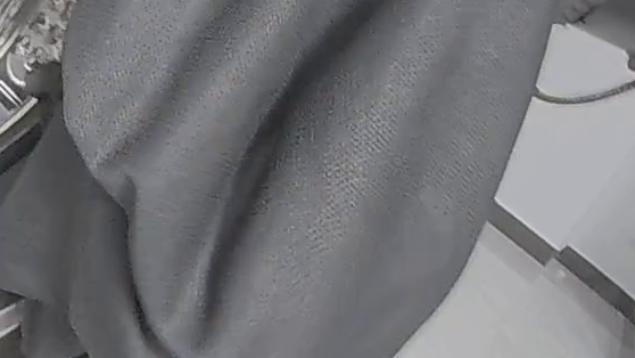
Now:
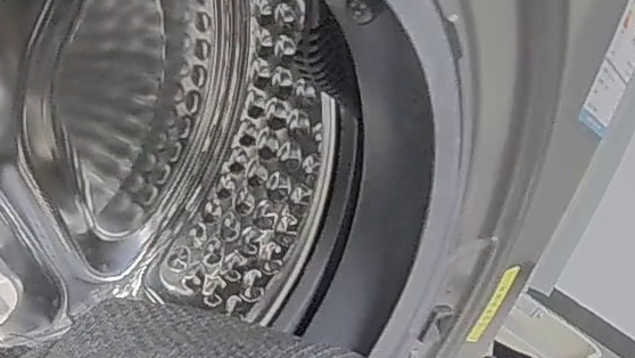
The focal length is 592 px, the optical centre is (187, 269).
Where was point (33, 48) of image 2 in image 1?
out of view
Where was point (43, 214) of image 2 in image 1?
out of view
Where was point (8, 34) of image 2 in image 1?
out of view
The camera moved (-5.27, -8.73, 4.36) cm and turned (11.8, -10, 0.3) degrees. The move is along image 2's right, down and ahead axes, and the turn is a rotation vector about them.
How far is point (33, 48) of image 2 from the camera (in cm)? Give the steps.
Match in image 1: out of view, so can't triangulate
Estimated depth: about 39.5 cm
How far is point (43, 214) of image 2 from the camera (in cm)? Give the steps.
Match in image 1: out of view, so can't triangulate
Estimated depth: about 48.6 cm
